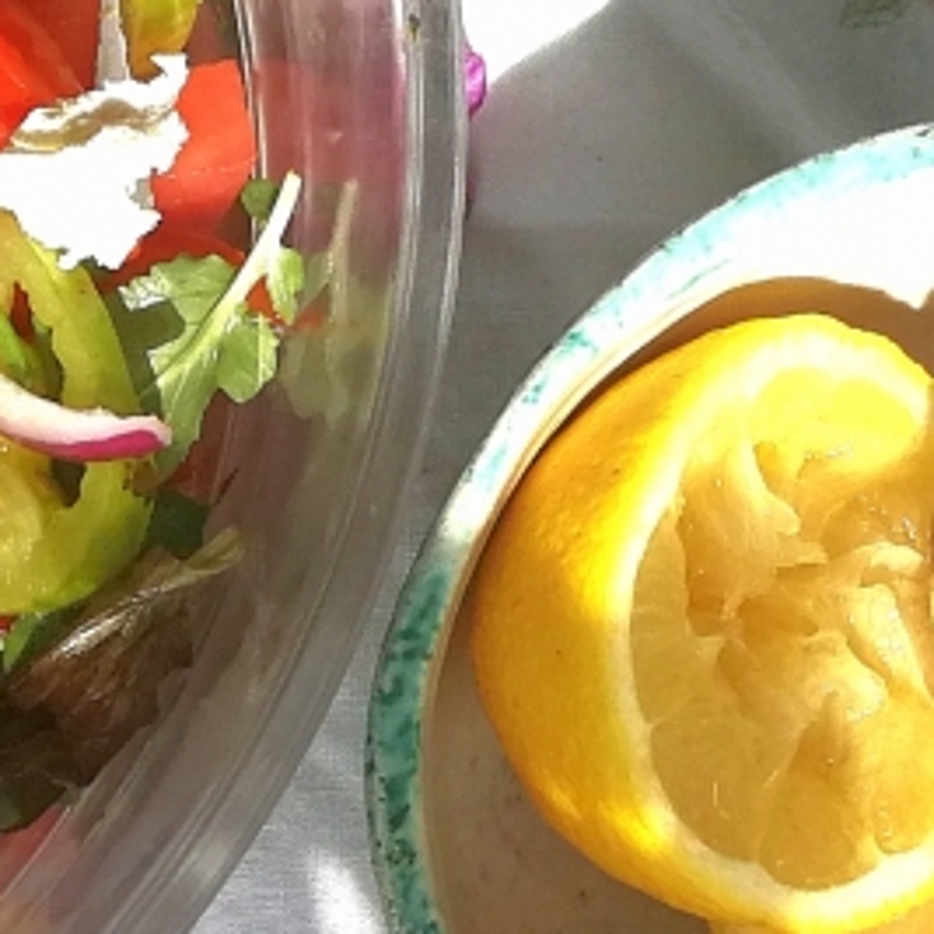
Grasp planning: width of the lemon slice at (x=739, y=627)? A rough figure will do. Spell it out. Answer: Sixty millimetres.
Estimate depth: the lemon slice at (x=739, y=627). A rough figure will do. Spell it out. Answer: Three hundred forty-eight millimetres.
